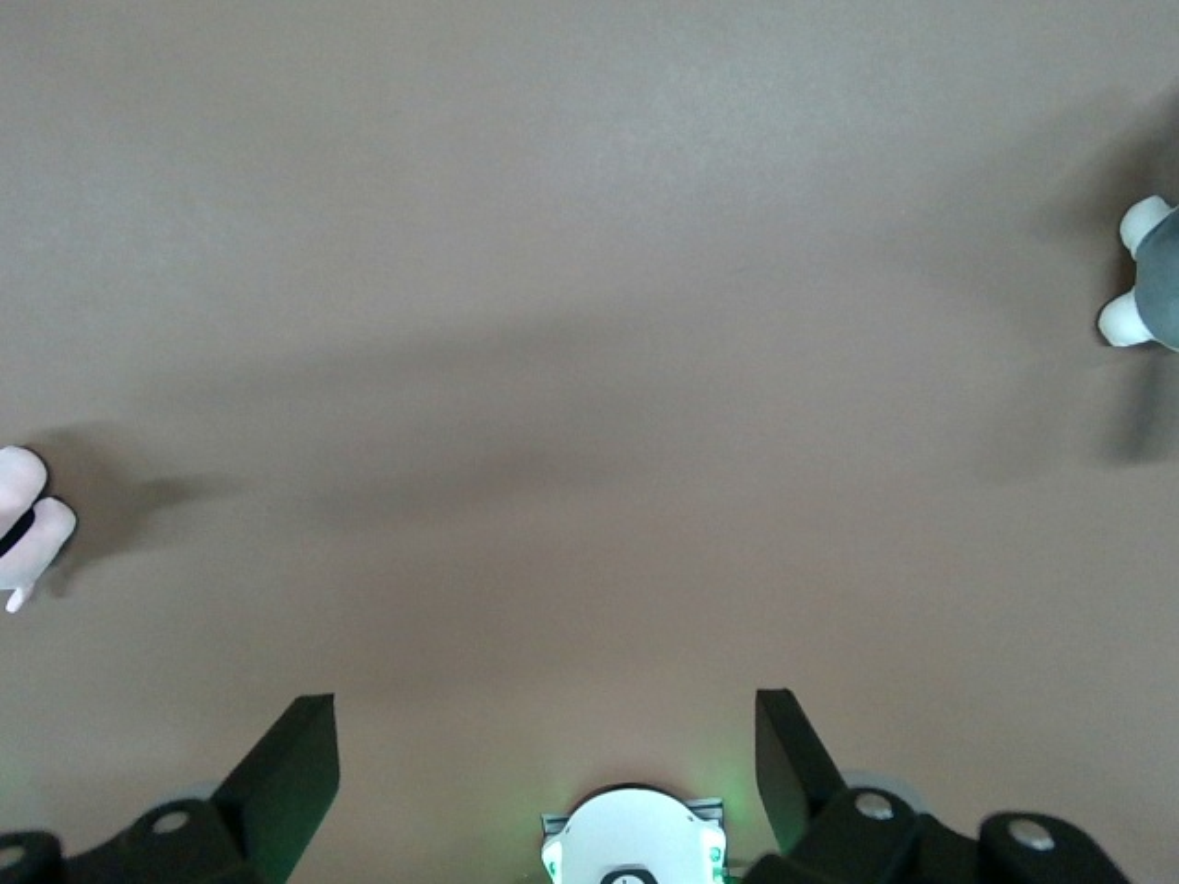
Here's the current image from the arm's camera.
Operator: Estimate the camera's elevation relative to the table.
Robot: The camera is at 57.5 cm.
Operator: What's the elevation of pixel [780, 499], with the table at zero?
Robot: It's 0.0 cm up.
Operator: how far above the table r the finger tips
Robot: I'd estimate 43.7 cm.
